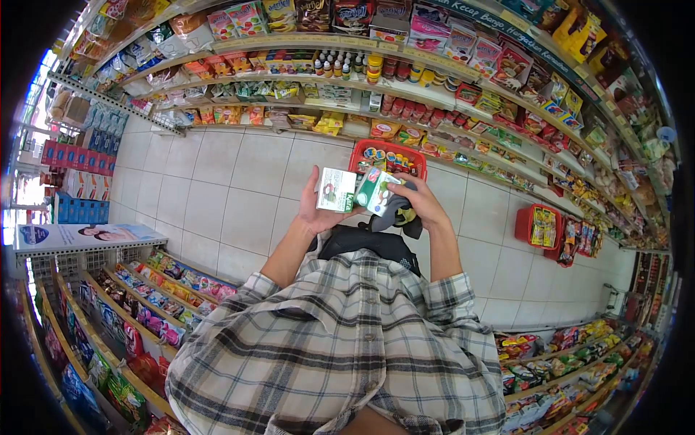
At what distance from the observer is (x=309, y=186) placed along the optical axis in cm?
42.3

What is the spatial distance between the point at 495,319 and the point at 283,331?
1.579m

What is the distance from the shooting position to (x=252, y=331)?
0.216 meters

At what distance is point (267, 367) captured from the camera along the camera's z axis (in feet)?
0.554

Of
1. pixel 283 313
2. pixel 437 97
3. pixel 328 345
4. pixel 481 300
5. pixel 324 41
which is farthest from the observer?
pixel 481 300

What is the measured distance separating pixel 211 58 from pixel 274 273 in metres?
0.793

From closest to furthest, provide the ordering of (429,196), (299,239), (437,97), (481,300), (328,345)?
(328,345)
(429,196)
(299,239)
(437,97)
(481,300)

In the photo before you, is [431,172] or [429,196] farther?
[431,172]

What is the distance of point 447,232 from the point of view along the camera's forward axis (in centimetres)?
37.6

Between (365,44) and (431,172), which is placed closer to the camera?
(365,44)

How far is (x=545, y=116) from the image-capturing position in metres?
0.453

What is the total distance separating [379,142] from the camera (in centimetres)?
109.3

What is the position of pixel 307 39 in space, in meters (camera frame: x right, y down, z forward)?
(-0.113, -0.508, 0.467)

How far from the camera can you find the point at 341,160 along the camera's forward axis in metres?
1.278

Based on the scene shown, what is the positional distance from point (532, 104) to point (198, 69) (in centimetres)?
119.4

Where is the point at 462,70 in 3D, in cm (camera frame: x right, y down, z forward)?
(31.5, -41.1, 44.7)

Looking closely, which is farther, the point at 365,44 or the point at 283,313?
the point at 365,44

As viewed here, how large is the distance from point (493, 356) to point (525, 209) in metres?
1.380

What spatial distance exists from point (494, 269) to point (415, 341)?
132.0 centimetres

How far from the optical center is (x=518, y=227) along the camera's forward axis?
1.174 m

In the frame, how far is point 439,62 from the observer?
0.456 metres

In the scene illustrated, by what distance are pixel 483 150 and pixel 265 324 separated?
3.631 feet

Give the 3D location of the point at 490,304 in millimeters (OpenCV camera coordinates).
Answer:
(961, 564, 1197)
